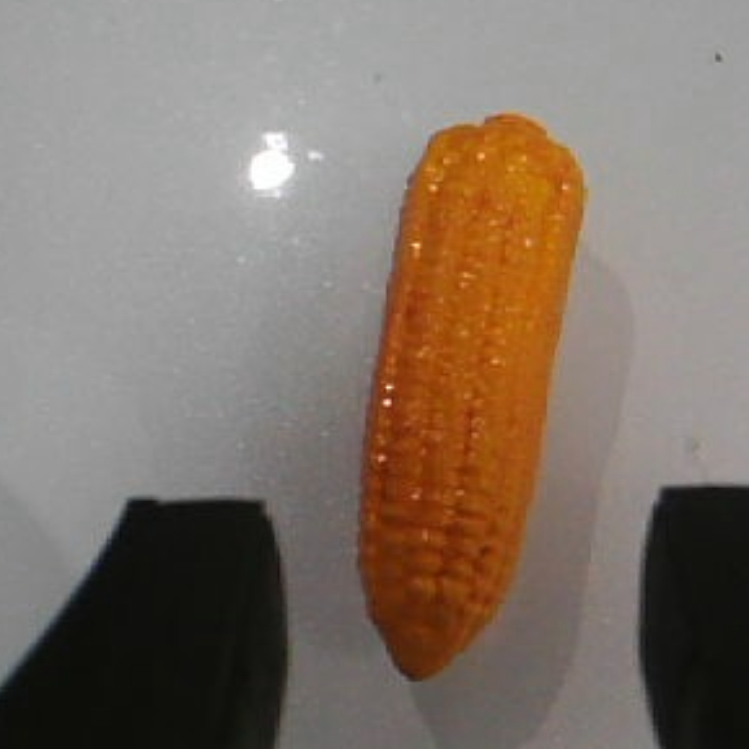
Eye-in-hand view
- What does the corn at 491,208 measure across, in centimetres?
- Around 4.1 centimetres.
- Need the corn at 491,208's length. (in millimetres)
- Around 137 millimetres.
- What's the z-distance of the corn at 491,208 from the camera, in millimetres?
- Around 307 millimetres.
